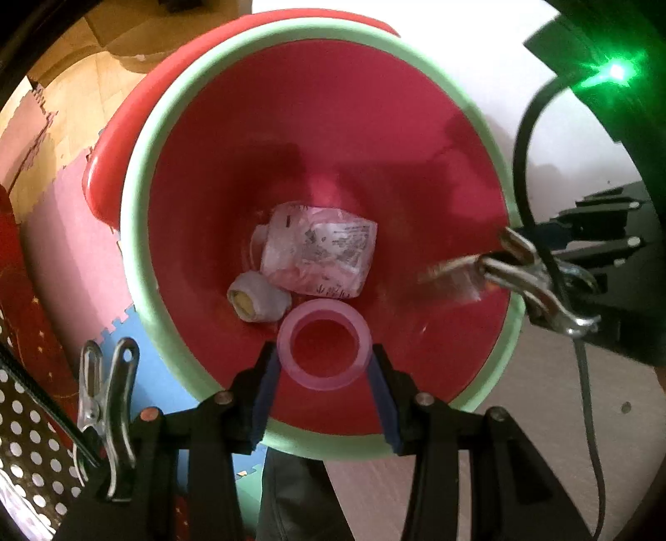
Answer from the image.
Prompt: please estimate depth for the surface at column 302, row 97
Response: around 16.2 centimetres

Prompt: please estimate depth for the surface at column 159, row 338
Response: around 9.2 centimetres

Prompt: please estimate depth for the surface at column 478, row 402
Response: around 12.7 centimetres

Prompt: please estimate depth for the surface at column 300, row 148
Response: around 24.3 centimetres

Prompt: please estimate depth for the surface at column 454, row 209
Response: around 20.9 centimetres

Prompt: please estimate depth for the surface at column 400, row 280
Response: around 29.5 centimetres

